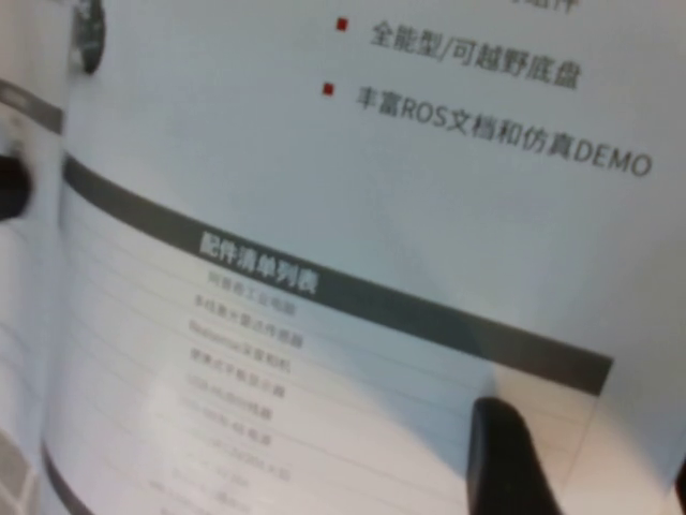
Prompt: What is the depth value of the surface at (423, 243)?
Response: About 0.116 meters

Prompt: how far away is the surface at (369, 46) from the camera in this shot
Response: About 0.111 meters

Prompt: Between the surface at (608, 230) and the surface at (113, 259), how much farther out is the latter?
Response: About 0.045 meters

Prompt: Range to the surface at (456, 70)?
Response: About 0.106 meters

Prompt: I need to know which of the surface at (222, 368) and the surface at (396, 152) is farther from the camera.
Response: The surface at (222, 368)

